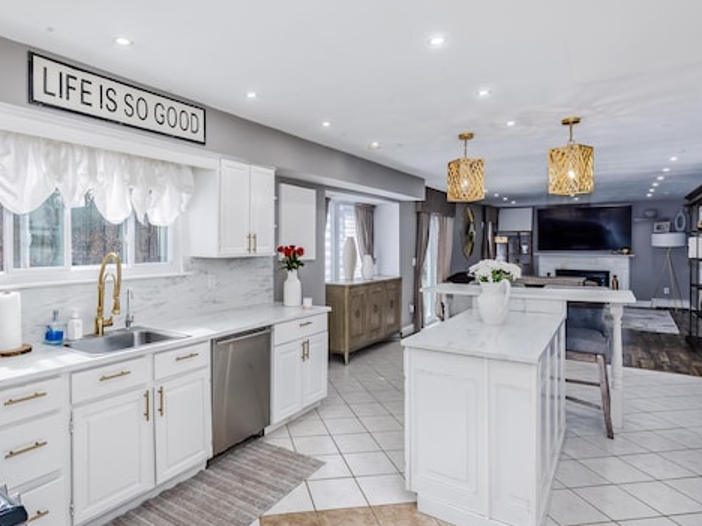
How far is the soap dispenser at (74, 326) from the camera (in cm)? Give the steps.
Endpoints: (74, 308), (74, 340)
Physical size ≈ 19.0 cm
Size in the image = 340 − 308 = 32 px
Focal length ≈ 450 px
Distance from the camera = focal length × physical size / size in the image = 450 × 19.0 / 32 = 267.2 cm
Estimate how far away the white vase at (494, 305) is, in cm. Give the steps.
Endpoints: (493, 281), (493, 325)
Physical size ≈ 29.0 cm
Size in the image = 325 − 281 = 44 px
Distance from the camera = focal length × physical size / size in the image = 450 × 29.0 / 44 = 296.6 cm
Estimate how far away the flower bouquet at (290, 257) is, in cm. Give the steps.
Endpoints: (276, 251), (304, 251)
Physical size ≈ 25.5 cm
Size in the image = 304 − 276 = 28 px
Distance from the camera = focal length × physical size / size in the image = 450 × 25.5 / 28 = 409.8 cm
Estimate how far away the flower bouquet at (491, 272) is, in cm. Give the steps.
Endpoints: (468, 271), (521, 271)
Physical size ≈ 35.0 cm
Size in the image = 521 − 468 = 53 px
Distance from the camera = focal length × physical size / size in the image = 450 × 35.0 / 53 = 297.2 cm
